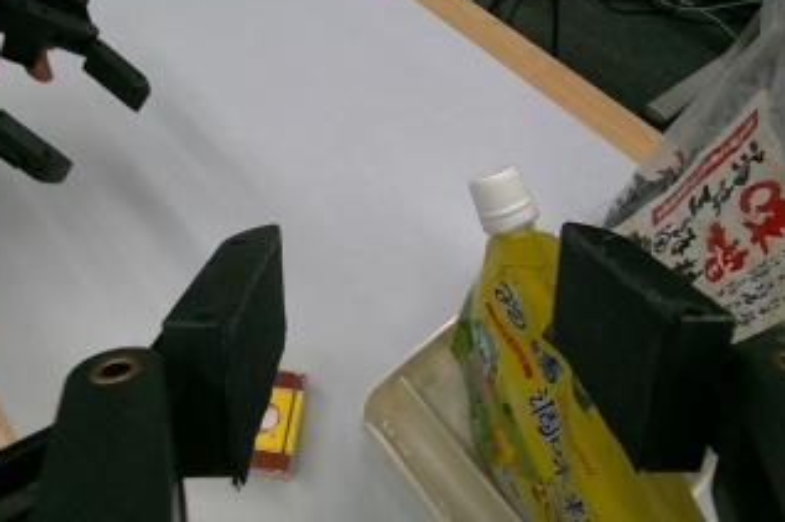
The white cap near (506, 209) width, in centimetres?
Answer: 1.9 centimetres
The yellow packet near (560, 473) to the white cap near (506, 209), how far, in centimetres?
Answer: 11.2 centimetres
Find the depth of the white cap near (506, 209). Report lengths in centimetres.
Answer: 19.5 centimetres
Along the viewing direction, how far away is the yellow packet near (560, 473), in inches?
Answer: 8.5 inches
